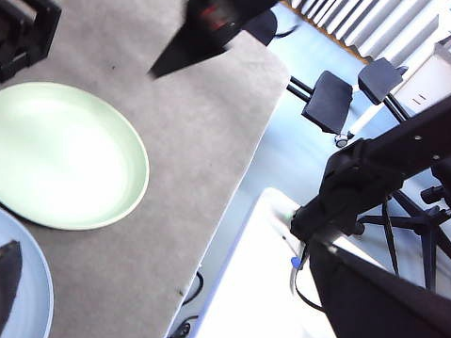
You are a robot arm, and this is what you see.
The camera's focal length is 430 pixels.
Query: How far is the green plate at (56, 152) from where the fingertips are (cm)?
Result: 39 cm
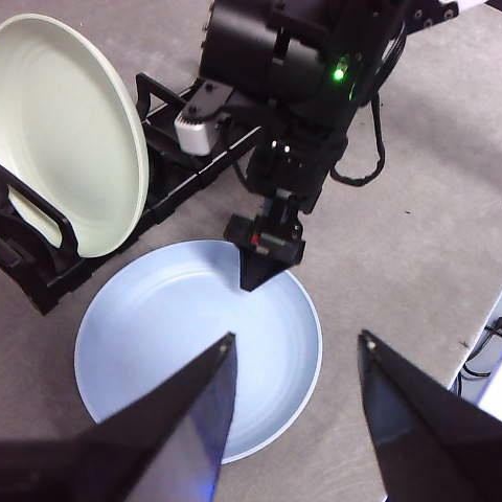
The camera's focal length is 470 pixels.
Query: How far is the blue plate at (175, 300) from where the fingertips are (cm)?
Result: 32 cm
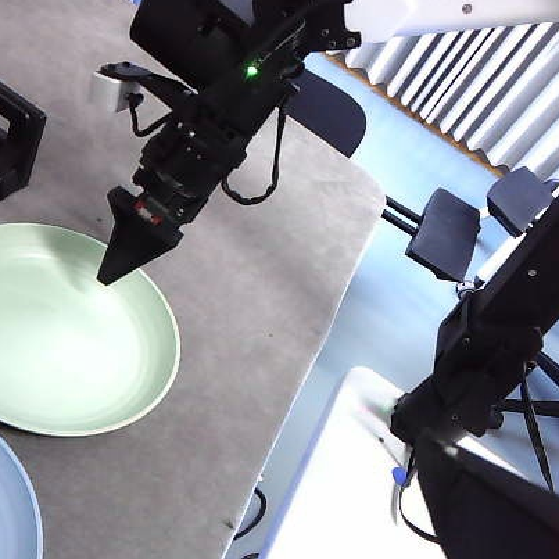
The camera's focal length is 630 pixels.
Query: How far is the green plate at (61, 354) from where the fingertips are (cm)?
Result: 37 cm
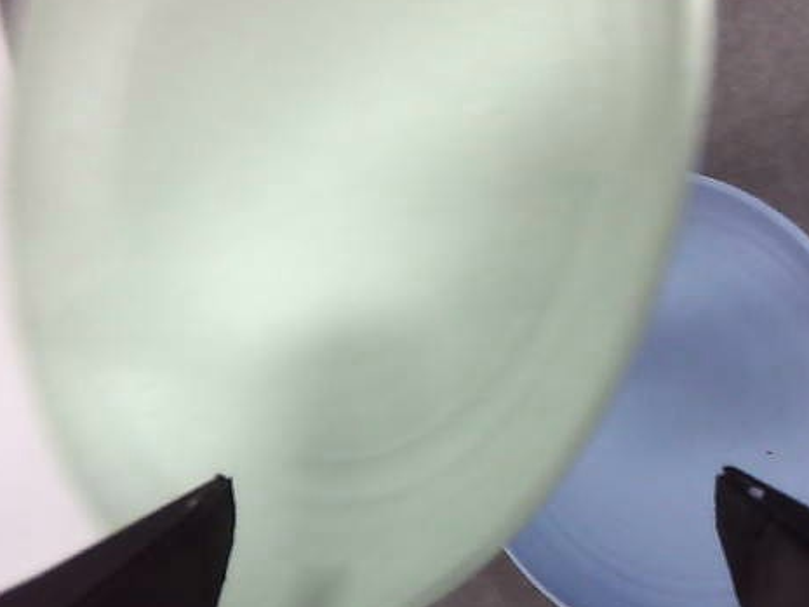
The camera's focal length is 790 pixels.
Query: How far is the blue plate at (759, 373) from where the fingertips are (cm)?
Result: 21 cm
